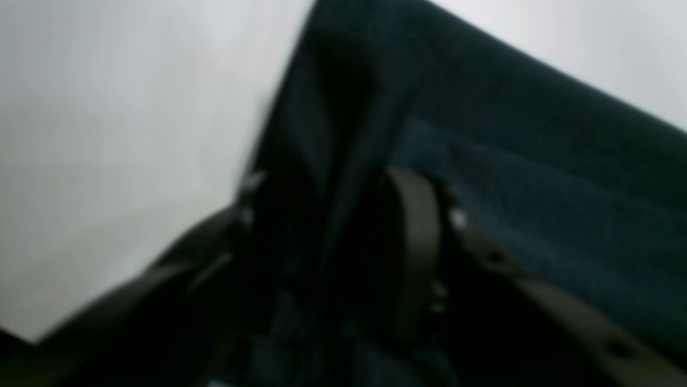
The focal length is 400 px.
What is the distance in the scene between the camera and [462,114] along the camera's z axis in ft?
0.435

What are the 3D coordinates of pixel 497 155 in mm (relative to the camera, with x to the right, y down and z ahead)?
(52, -13, 135)

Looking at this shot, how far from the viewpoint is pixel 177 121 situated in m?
0.135

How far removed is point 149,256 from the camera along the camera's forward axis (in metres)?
0.131

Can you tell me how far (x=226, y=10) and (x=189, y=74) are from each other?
0.025m

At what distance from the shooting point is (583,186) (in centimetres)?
13.8

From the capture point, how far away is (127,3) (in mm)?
136

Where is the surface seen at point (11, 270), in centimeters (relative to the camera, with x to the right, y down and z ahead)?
(-10.9, 2.5, 12.6)

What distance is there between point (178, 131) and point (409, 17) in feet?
0.278

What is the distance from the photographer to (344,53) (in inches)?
4.96

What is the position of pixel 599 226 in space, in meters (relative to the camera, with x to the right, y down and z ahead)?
(0.089, 0.012, 0.138)

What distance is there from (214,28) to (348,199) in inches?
3.01

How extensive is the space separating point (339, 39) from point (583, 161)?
0.092 m

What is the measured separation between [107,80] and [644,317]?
0.201 metres

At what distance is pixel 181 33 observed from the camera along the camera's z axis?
0.451 feet

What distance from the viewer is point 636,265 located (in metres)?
0.138

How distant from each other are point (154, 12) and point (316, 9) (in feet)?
0.179

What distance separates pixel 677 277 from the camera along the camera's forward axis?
5.48 inches
